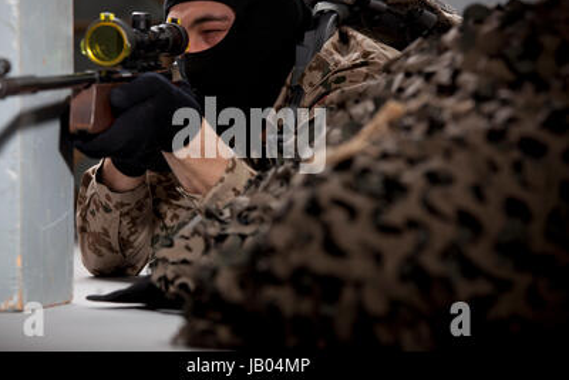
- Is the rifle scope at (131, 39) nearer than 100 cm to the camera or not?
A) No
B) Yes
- A)
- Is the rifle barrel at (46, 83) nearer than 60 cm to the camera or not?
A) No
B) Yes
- A)
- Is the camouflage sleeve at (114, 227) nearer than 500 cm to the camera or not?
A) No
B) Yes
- B)
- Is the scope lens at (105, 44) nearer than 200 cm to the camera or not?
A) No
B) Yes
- B)
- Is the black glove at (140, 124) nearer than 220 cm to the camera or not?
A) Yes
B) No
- A)
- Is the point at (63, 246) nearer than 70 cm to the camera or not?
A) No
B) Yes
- A)
